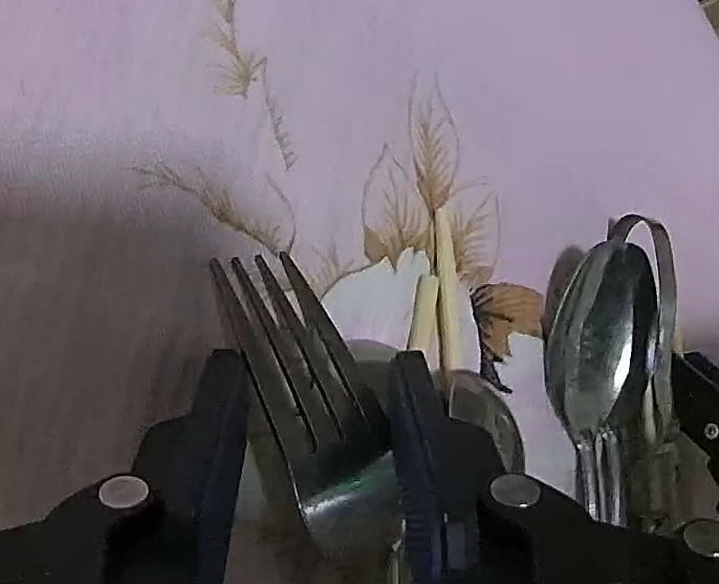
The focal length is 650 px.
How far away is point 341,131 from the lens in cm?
14.8

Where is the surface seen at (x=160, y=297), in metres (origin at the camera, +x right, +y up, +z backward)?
(-0.038, -0.002, -0.119)

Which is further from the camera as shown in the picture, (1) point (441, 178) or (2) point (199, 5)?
(1) point (441, 178)

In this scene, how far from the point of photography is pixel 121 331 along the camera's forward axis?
0.114m

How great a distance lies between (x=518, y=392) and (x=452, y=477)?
87mm

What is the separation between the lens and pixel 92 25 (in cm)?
11.6

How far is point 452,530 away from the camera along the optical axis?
0.079 m

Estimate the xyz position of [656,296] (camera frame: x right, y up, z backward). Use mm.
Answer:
(90, -3, -181)

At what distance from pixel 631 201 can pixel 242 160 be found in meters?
0.146

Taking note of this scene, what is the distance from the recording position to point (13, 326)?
0.334 feet

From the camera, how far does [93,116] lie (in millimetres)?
115

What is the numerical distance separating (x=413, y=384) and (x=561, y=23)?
15.3 cm

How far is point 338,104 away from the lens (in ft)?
0.489

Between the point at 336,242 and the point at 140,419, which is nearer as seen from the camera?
the point at 140,419

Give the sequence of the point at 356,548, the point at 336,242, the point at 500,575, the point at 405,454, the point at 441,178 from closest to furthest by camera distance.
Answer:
the point at 500,575 < the point at 405,454 < the point at 356,548 < the point at 336,242 < the point at 441,178

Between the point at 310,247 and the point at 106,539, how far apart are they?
0.083m

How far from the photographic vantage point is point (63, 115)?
0.364ft

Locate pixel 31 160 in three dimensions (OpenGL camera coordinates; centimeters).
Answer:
(-6.0, 2.3, -10.7)

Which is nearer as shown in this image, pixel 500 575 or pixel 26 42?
pixel 500 575

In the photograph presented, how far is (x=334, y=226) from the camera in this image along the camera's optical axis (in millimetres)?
144

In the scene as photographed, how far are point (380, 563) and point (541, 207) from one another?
11.1 cm

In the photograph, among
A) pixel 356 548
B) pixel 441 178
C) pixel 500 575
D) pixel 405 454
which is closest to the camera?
pixel 500 575

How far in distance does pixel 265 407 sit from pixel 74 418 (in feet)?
0.115
